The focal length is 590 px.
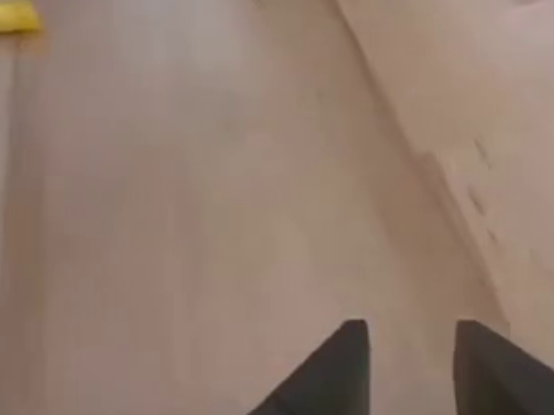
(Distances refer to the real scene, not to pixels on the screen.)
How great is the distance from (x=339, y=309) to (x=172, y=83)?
12.3 centimetres

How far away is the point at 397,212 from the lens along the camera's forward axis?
181 millimetres

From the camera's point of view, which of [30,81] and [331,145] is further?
[30,81]

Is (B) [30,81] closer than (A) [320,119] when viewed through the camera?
No

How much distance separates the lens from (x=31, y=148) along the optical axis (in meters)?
0.231

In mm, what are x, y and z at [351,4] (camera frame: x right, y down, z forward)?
(33, -86, 255)

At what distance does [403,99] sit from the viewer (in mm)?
213

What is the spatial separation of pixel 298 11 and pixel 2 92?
12.4cm

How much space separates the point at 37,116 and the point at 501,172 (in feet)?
0.570

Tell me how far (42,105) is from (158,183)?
0.070 meters

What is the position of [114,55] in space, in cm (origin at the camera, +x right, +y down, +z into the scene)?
(-6.5, -6.2, 25.9)

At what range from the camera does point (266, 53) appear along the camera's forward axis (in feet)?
0.800

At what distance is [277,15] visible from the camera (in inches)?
10.20

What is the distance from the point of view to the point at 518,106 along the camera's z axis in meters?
0.201

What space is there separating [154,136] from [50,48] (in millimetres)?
81

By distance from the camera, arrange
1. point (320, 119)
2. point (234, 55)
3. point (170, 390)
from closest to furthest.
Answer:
point (170, 390), point (320, 119), point (234, 55)

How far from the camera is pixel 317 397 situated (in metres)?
0.072

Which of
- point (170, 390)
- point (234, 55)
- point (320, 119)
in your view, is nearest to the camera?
point (170, 390)

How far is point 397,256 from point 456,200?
0.028 meters

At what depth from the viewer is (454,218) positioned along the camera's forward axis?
0.579ft

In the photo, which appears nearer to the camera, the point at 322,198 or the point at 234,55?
the point at 322,198

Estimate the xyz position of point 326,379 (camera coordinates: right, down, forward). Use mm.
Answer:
(7, 23, 77)

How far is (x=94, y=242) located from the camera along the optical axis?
197 mm
